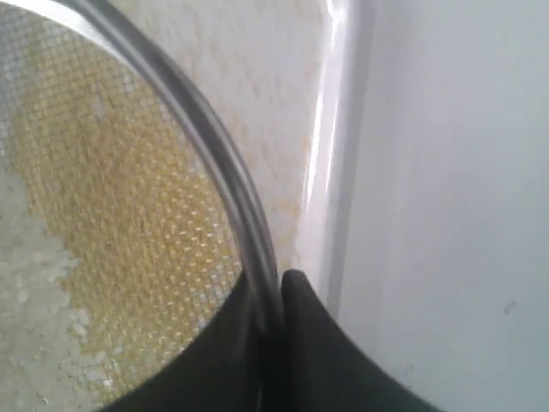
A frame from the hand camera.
Measure how much further back the spot at pixel (416, 160) is relative to the spot at pixel (348, 380). In centimetres, please.
14.4 cm.
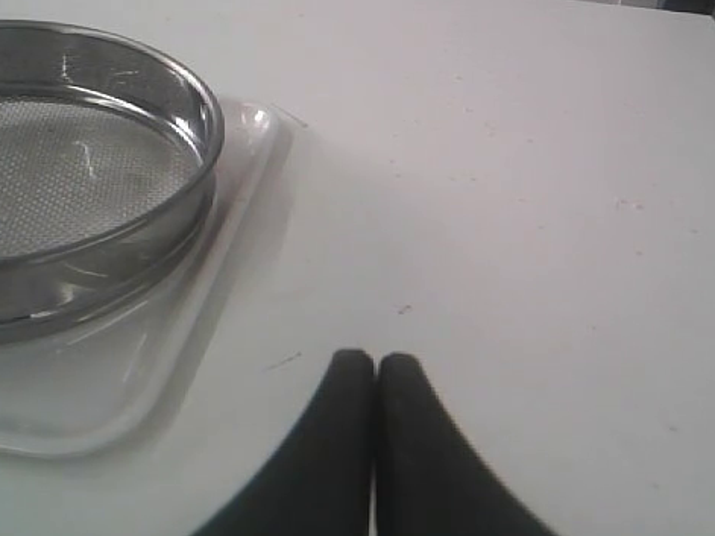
Measure how much further back the spot at pixel (328, 333) is relative to the spot at pixel (32, 442). In centimetres, please.
5.6 cm.
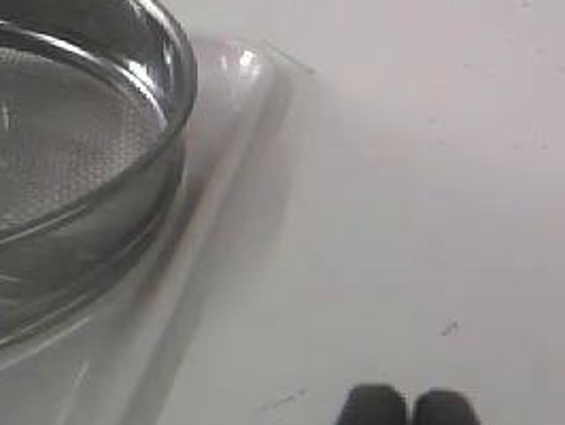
Measure how much further back the spot at pixel (243, 134) is relative to the spot at pixel (30, 264). In centimetres, please.
10.8 cm.
